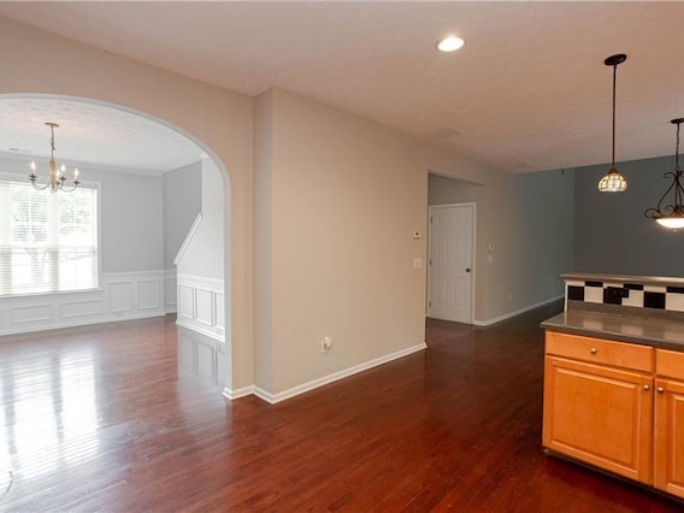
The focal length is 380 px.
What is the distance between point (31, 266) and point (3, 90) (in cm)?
498

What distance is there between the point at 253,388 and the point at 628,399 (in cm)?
287

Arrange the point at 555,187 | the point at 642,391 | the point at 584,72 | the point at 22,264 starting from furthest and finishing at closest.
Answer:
1. the point at 555,187
2. the point at 22,264
3. the point at 584,72
4. the point at 642,391

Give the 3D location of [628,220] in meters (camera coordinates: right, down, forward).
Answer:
(6.59, -0.82, 8.80)

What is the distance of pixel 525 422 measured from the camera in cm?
304

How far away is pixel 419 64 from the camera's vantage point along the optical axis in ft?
9.34

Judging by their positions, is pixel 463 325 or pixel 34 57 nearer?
pixel 34 57

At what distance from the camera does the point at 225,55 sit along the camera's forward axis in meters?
2.72

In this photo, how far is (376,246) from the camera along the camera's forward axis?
4305mm

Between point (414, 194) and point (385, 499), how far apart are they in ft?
11.6

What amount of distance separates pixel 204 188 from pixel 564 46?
4698 mm

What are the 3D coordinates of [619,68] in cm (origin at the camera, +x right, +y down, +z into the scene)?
(213, -145, 293)

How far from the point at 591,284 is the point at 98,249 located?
7391mm

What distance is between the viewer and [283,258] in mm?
3406

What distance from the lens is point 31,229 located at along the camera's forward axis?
6.05 metres

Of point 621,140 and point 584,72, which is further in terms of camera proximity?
point 621,140

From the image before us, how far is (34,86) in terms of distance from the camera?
2.36 m

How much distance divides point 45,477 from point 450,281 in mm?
5979

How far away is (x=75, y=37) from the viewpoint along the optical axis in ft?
8.11

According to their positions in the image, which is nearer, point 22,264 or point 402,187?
point 402,187

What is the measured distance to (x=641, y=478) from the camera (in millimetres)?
2153

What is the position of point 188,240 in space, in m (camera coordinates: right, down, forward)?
(-2.46, -0.26, 5.96)

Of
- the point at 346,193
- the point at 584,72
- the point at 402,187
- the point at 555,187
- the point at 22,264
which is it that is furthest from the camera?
the point at 555,187
